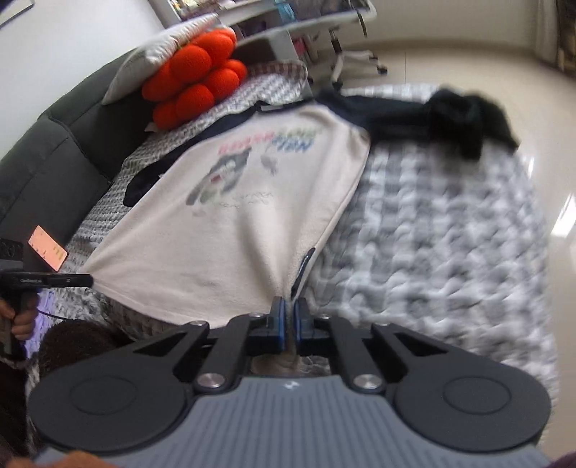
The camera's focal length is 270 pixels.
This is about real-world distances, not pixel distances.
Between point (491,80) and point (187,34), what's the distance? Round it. As the crow flies, point (491,80) to point (187,34) is 1.60 m.
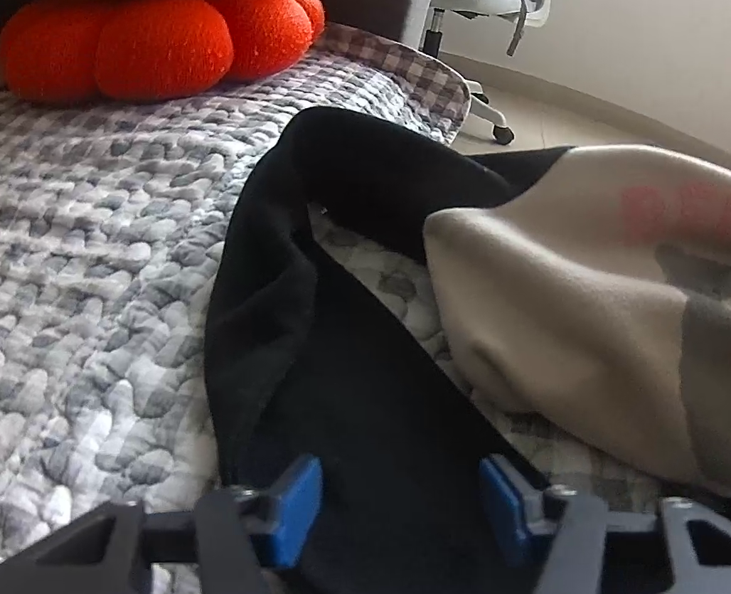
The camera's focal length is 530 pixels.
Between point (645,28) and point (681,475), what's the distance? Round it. As the crow flies, point (645,28) to point (681,475) is 2.21 m.
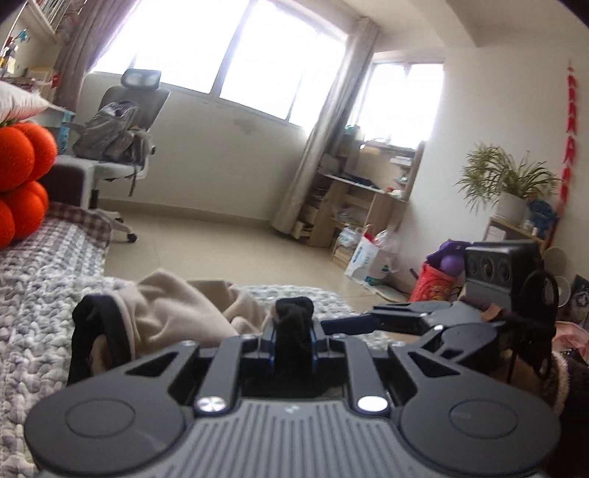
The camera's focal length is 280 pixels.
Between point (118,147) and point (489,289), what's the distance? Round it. As the crow flies, point (118,147) to point (489,289) is 1.67 m.
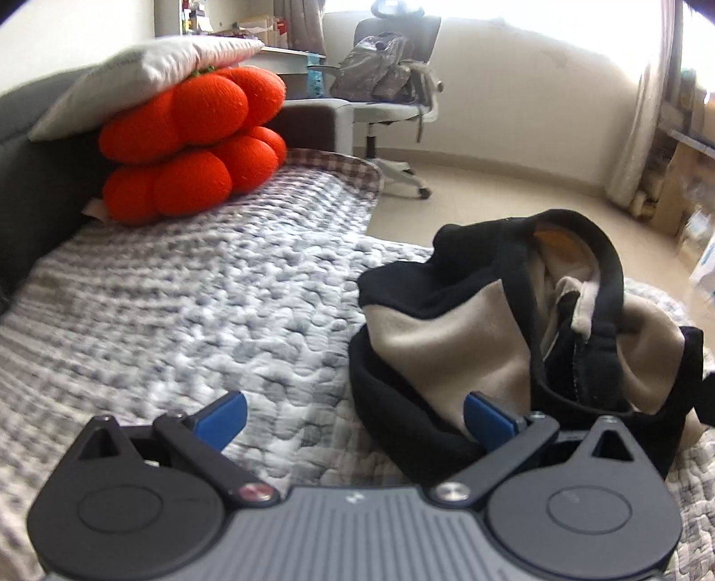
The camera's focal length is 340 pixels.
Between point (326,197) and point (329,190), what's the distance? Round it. As the crow flies, point (326,197) to point (329,190) is 0.04 m.
